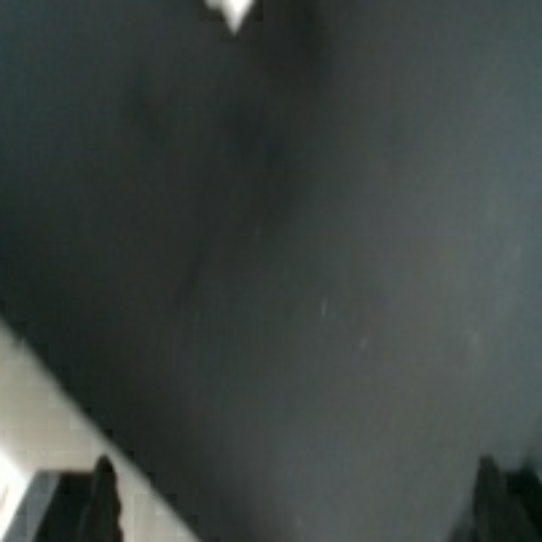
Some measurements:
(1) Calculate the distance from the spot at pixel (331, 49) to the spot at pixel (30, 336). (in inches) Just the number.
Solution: 4.2
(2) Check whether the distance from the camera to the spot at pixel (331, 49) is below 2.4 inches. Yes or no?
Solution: No.
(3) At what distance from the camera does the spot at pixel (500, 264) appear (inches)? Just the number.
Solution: 5.6
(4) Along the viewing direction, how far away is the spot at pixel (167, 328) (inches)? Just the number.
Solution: 5.5
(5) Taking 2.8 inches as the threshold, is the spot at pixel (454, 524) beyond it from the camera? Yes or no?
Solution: Yes.
